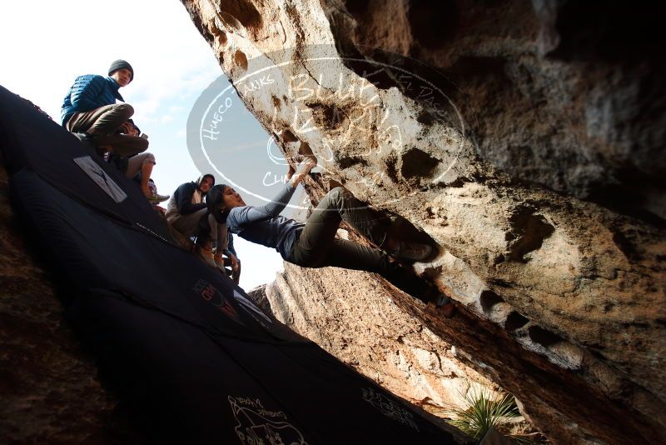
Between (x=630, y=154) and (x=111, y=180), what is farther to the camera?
(x=111, y=180)

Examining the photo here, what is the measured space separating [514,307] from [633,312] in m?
0.77

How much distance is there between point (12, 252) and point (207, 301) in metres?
1.12

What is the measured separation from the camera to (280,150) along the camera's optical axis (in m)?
3.64

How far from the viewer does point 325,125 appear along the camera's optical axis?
2.63 m

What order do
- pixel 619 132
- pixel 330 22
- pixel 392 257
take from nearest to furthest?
pixel 619 132
pixel 330 22
pixel 392 257

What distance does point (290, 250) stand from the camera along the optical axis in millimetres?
3346

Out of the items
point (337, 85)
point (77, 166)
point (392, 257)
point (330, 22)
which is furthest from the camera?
point (392, 257)

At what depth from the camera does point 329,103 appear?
8.07 feet

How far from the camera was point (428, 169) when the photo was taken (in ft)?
7.36

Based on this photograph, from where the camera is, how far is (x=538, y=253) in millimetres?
2080

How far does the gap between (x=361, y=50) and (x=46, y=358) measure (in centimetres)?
151

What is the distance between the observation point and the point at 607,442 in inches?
136

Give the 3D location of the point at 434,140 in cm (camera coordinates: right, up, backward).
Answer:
(51, 41, -193)

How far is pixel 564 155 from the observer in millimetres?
1219

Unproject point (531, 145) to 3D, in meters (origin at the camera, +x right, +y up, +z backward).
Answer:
(0.65, 0.25, -1.26)

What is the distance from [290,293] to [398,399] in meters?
5.99

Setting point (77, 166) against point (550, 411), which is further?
point (550, 411)

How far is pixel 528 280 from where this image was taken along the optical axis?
221 centimetres

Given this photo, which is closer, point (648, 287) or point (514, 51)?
point (514, 51)

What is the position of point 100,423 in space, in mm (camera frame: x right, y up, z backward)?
(-736, -636, -1210)

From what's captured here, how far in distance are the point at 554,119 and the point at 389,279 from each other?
236 centimetres

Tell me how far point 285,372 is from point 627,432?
2.73 meters
